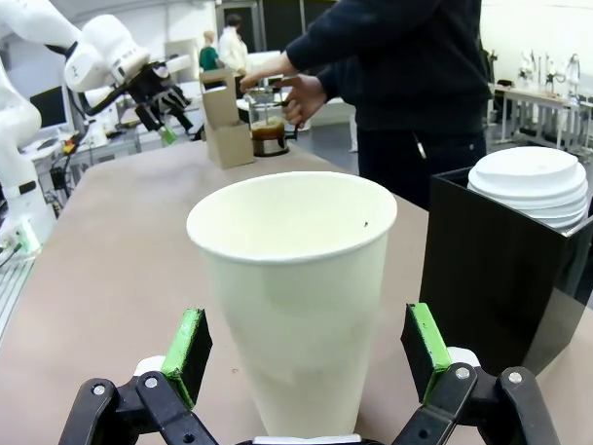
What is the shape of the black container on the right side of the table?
The black container is box-shaped, with flat sides and an open top.
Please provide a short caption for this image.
Robotic gripper approaching a paper cup
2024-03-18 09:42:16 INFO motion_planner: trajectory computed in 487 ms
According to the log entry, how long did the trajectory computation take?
The trajectory computation took 487 ms.
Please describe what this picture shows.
A robotic gripper with green-tipped fingers is positioned around a white paper cup on a table, while a person in dark clothing handles a French press in the background near another robotic arm.
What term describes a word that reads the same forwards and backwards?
Such a word is called a palindrome.
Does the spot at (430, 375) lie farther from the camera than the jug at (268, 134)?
No
